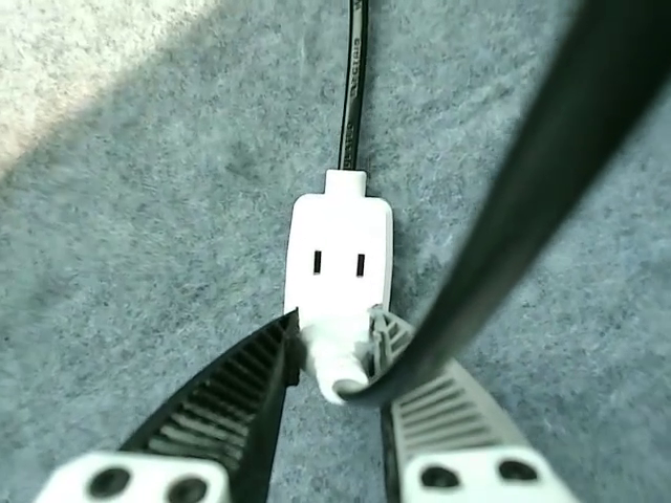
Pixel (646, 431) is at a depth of 13.3 centimetres.
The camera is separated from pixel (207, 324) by 13.8 centimetres.
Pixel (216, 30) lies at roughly 12.1 centimetres from the camera.
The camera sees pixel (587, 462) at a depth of 13.7 centimetres.
